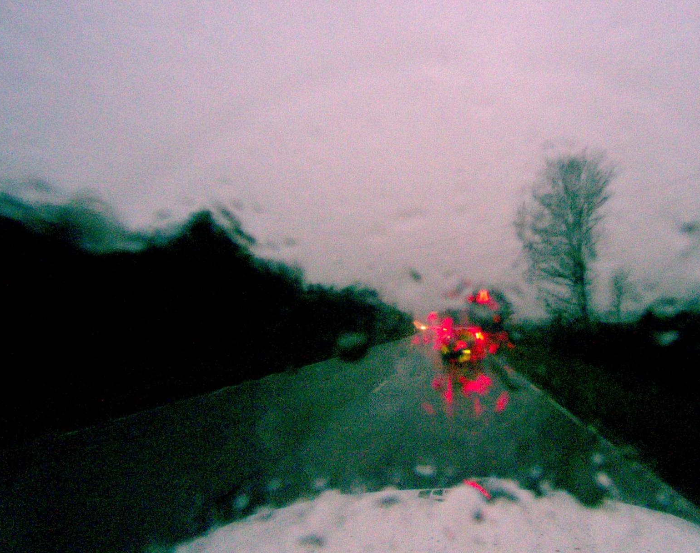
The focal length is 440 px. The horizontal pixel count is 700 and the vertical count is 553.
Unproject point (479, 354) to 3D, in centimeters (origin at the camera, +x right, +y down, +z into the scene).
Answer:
(484, 284, 1579)

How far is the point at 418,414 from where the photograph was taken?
7.13 meters

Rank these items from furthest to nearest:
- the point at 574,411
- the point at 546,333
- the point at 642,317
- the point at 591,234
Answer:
the point at 591,234, the point at 546,333, the point at 642,317, the point at 574,411

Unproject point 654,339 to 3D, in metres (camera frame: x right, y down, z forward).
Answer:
(10.48, 2.09, 13.32)

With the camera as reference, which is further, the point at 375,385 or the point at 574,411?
the point at 375,385

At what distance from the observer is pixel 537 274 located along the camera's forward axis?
118 feet

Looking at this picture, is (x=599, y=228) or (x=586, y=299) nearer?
(x=586, y=299)

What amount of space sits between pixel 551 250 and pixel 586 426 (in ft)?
96.5

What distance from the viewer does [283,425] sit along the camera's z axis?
23.4ft

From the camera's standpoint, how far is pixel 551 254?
106ft

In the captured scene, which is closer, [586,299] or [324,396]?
[324,396]

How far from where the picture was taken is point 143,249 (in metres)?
17.6

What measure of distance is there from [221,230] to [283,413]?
19038 mm

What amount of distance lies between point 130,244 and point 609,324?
20264 millimetres

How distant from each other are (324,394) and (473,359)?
26.0 ft

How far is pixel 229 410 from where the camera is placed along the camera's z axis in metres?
8.52

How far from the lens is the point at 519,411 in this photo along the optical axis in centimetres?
695

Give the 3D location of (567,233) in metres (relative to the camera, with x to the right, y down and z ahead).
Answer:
(15.74, -3.24, 30.01)

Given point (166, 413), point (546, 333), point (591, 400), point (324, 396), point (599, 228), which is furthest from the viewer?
point (599, 228)

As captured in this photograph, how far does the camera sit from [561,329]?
27.2 m

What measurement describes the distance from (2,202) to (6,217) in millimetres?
440

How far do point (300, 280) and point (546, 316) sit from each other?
1778 cm

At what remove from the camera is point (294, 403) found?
355 inches
